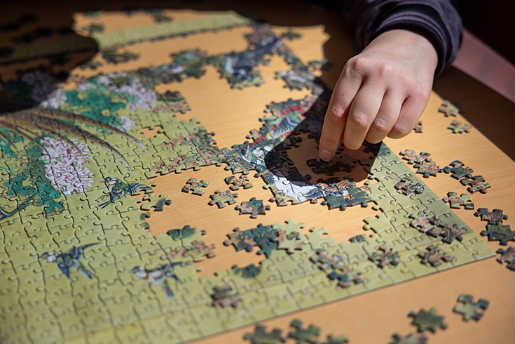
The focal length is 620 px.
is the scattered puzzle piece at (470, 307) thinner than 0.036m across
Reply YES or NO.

YES.

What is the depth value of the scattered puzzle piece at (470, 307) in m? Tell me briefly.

The estimated depth of the scattered puzzle piece at (470, 307) from the camera is 0.433m.

